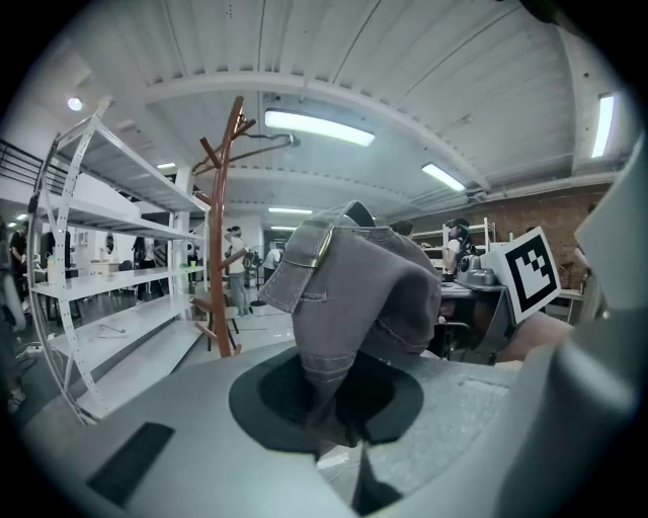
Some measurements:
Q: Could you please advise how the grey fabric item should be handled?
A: Grip a fold firmly and lift gently.
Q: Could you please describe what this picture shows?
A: A wide-angle view from a gripper shows a bunched-up piece of grey fabric held up in a busy indoor workspace, with white shelves, a wooden stand, ceiling lights and people in the background.
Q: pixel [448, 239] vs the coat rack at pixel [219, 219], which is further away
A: Pixel [448, 239].
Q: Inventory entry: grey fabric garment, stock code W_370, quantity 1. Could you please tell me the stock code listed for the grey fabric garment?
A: W_370
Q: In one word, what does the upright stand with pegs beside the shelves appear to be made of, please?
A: Wood
